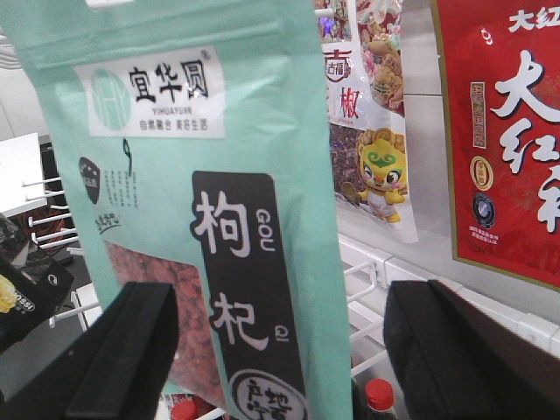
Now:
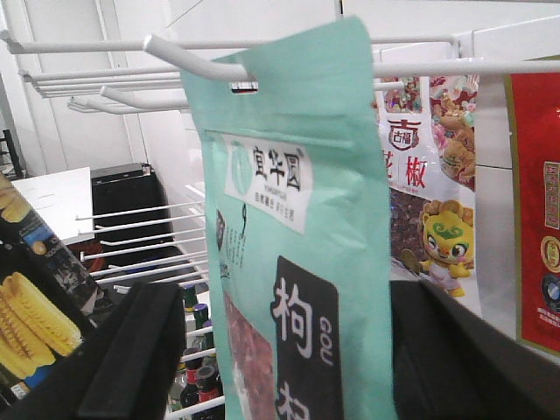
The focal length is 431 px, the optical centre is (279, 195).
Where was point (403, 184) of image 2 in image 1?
[339, 117]
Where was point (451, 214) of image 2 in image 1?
[384, 142]
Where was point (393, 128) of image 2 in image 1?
[326, 59]
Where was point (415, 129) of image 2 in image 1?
[346, 59]
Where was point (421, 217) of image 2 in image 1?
[357, 148]
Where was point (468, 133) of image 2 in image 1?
[395, 57]
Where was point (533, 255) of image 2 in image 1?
[463, 176]
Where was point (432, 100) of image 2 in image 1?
[360, 25]
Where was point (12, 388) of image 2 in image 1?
out of view
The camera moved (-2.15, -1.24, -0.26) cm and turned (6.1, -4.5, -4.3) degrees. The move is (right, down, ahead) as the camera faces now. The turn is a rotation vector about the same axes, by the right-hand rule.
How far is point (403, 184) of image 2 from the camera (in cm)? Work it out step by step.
In image 1: (339, 117)
Lens distortion: small
Corrected for the turn = (339, 117) rotated by (-6.1, 4.5, 4.3) degrees = (377, 169)
Parallax in x = 377 - 403 = -26 px
Pixels from centre = 377 - 279 = 98 px
Depth = (focal length × move right - pixels from centre × move ahead) / parallax = (431 × (-2.15) - 98 × (-0.26)) / (-26) = (-926.65 - (-25.48)) / (-26) = -901.17 / (-26) = 34.7 cm
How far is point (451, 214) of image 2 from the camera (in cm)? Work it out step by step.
In image 1: (384, 142)
Lens distortion: small
Corrected for the turn = (384, 142) rotated by (-6.1, 4.5, 4.3) degrees = (422, 197)
Parallax in x = 422 - 451 = -29 px
Pixels from centre = 422 - 279 = 143 px
Depth = (focal length × move right - pixels from centre × move ahead) / parallax = (431 × (-2.15) - 143 × (-0.26)) / (-29) = (-926.65 - (-37.18)) / (-29) = -889.47 / (-29) = 30.7 cm
